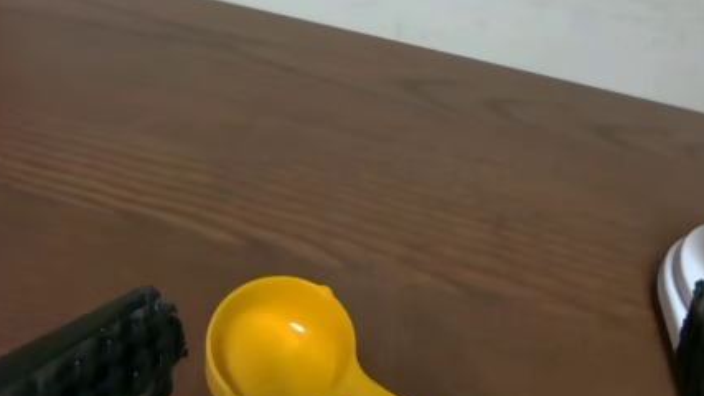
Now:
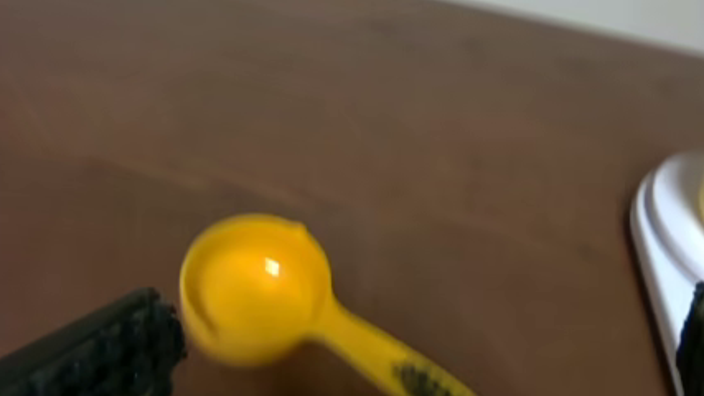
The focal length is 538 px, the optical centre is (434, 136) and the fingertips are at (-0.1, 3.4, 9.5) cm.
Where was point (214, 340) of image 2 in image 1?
out of view
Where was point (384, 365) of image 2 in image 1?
out of view
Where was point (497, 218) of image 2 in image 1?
[522, 283]
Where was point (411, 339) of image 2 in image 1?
out of view
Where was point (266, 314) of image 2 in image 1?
[289, 379]
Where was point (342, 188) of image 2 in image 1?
[367, 250]
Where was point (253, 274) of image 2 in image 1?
[277, 338]
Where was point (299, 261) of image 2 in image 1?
[323, 325]
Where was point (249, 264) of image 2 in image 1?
[274, 328]
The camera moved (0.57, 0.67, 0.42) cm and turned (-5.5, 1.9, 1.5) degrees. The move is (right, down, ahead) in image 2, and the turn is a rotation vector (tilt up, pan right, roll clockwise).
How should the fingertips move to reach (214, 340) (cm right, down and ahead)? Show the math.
In image 1: out of view, so can't triangulate
Estimated depth ≈ 22.1 cm
Right of the camera ≈ -9.2 cm
Down from the camera ≈ 8.5 cm
From the fingertips = (right, down, depth) − fingertips = (-9.2, 8.5, 22.1) − (-0.1, 3.4, 9.5) = (-9.1, 5.1, 12.6) cm
Is that point where the fingertips would close? no
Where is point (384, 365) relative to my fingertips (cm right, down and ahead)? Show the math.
In image 1: out of view, so can't triangulate
Estimated depth ≈ 23.1 cm
Right of the camera = (x − centre x) × depth ÷ focal length = (384 − 434) × 23.1 ÷ 538 = -2.1 cm
Down from the camera = (y − centre y) × depth ÷ focal length = (365 − 136) × 23.1 ÷ 538 = 9.8 cm
From the fingertips = (right, down, depth) − fingertips = (-2.1, 9.8, 23.1) − (-0.1, 3.4, 9.5) = (-2.0, 6.4, 13.6) cm
Is that point where the fingertips would close? no
